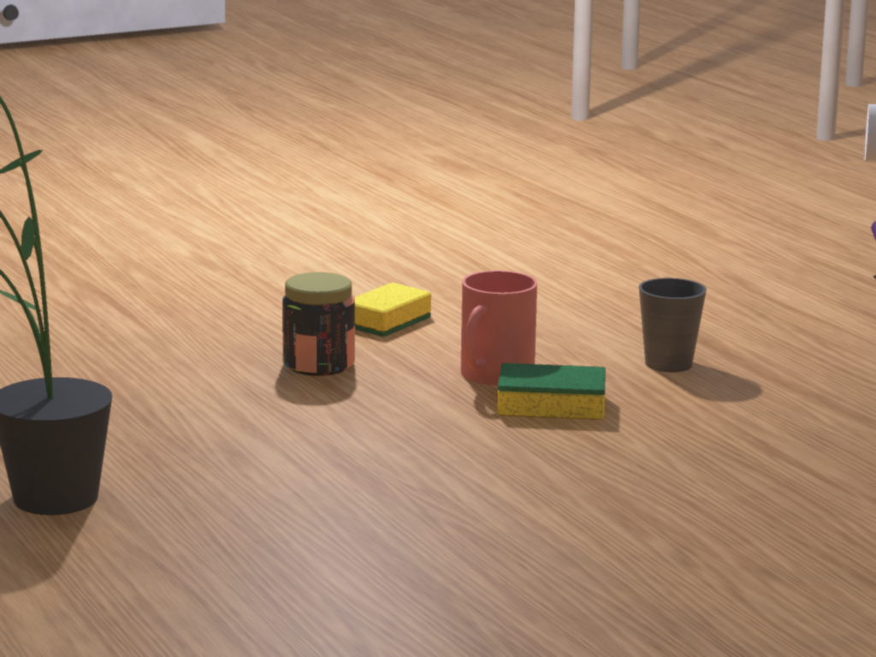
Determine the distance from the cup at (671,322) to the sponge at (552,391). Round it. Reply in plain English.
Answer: That's roughly 19 centimeters.
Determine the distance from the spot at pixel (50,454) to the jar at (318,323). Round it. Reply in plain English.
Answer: That's roughly 44 centimeters.
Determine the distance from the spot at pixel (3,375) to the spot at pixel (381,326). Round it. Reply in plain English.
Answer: That's roughly 42 centimeters.
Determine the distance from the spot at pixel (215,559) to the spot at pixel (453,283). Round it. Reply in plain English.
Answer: That's roughly 82 centimeters.
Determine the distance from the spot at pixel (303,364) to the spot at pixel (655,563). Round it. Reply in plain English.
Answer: That's roughly 57 centimeters.
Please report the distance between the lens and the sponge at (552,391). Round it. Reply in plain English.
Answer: That's 231 centimeters.
